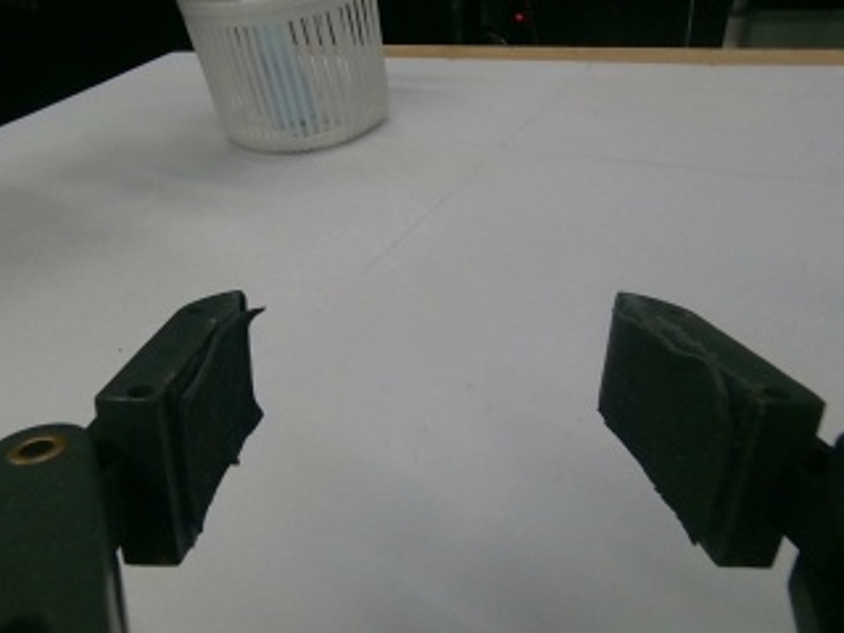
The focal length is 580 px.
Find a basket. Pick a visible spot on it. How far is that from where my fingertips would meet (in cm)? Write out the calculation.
Where the fingertips would meet: pixel (427, 349), depth: about 11.2 cm
Basket: pixel (286, 72), depth: about 33.6 cm
Ahead = object depth - fingertip depth = 33.6 - 11.2 = 22.4 cm
Right of the fingertips: about -6.5 cm
Down from the fingertips: about -15.0 cm
Straight-line distance = sqrt(ahead^2 + right^2 + down^2) = sqrt(22.4^2 + (-6.5)^2 + (-15.0)^2) = 27.7 cm
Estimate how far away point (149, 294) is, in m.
0.27
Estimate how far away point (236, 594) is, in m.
0.15
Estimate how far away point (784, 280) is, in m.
0.21
